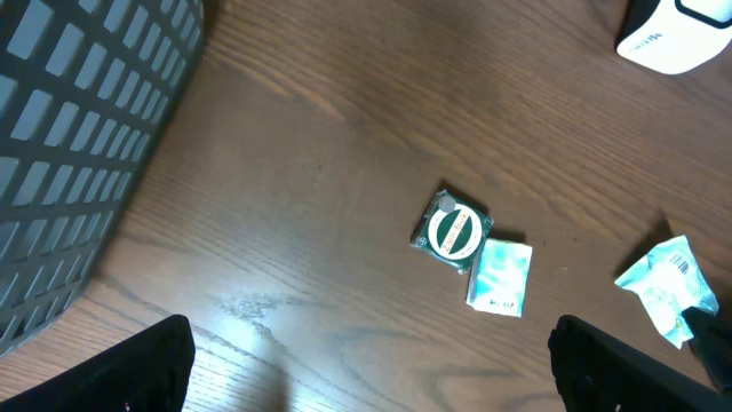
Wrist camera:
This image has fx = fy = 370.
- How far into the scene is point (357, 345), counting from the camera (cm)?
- 39.0 cm
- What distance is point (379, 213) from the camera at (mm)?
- 394 mm
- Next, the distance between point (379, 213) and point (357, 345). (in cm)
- 14.0 cm
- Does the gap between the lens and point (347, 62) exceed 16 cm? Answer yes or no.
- yes
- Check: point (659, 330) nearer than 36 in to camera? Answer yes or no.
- yes
